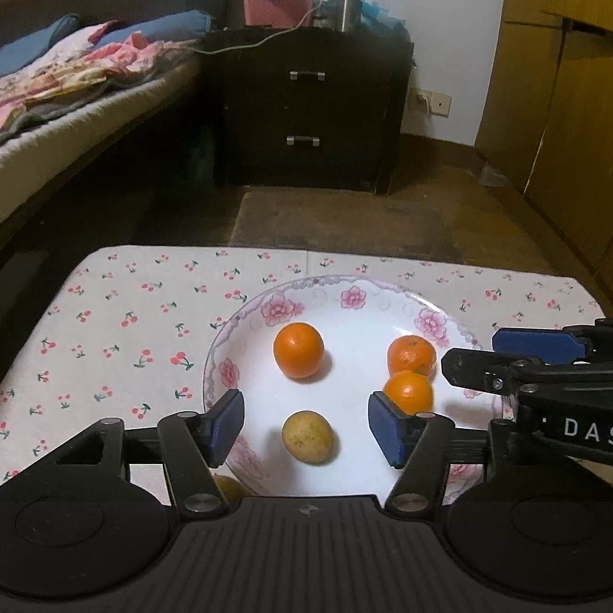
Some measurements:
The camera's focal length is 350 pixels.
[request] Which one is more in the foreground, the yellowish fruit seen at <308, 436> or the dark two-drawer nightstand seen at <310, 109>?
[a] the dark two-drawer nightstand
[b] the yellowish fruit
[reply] b
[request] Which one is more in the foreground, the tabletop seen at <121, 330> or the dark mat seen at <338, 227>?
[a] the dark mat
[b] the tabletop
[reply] b
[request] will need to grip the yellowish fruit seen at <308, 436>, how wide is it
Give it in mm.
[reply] 28 millimetres
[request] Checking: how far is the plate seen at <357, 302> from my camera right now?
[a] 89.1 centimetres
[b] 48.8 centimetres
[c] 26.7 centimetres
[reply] c
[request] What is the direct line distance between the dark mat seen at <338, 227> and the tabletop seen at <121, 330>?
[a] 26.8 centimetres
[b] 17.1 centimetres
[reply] a
